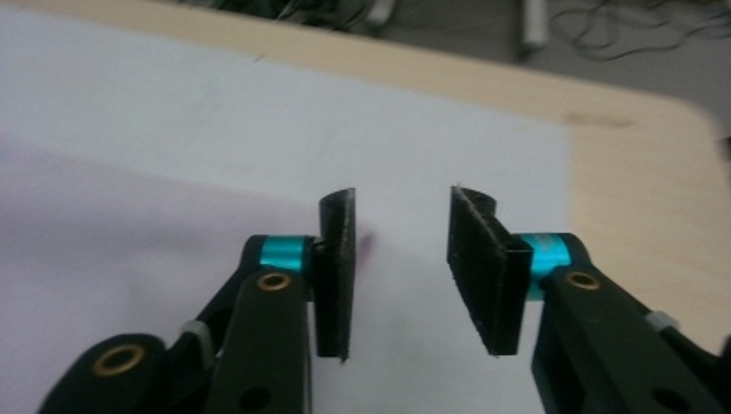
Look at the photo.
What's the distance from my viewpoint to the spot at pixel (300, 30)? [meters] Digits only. 0.296
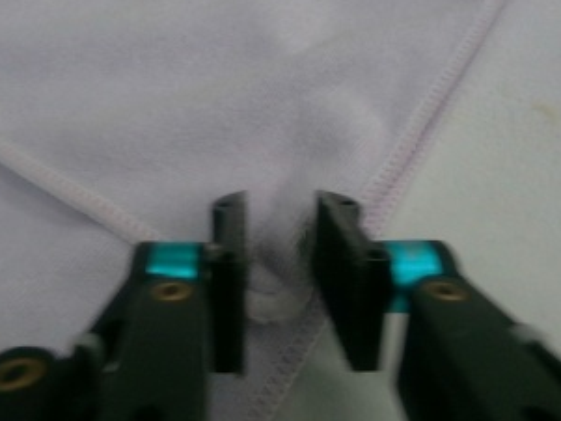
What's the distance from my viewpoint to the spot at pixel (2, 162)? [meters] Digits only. 0.114
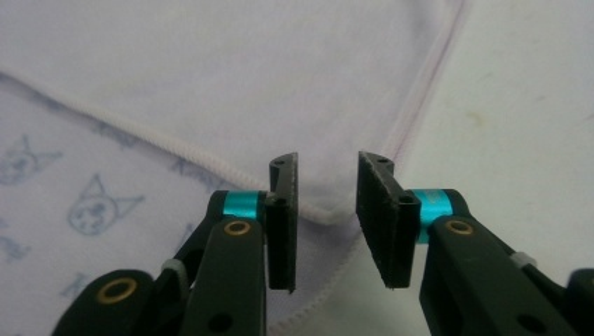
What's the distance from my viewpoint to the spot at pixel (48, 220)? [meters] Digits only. 0.130
